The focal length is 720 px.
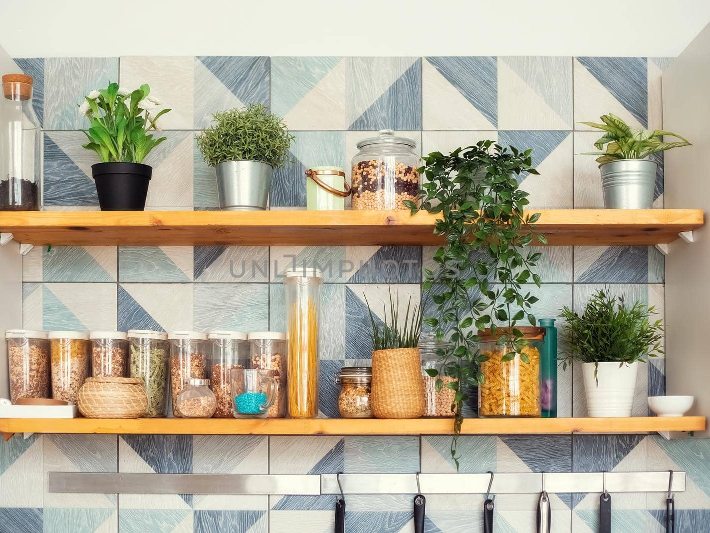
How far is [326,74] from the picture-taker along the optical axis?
1780 mm

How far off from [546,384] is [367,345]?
419 mm

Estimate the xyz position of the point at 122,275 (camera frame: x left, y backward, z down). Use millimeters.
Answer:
(562, -1741, 23)

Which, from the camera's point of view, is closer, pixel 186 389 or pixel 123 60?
pixel 186 389

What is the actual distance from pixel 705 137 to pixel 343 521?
116cm

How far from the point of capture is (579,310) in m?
1.73

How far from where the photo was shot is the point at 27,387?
60.8 inches

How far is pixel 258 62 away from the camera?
178cm

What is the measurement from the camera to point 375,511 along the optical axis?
171 cm

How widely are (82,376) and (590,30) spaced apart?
1465 millimetres

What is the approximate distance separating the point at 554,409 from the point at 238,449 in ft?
2.40

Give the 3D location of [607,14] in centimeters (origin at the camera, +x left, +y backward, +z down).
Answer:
(-63, -182, -63)

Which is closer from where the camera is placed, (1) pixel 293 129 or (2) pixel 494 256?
(2) pixel 494 256

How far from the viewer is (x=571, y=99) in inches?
70.1

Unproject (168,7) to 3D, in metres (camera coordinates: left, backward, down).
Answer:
(0.47, -1.81, -0.65)

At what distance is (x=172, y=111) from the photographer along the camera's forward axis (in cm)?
177

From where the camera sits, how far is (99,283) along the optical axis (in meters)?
1.74

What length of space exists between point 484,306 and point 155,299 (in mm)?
780

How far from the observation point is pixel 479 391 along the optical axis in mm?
1572

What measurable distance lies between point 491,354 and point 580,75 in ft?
2.47
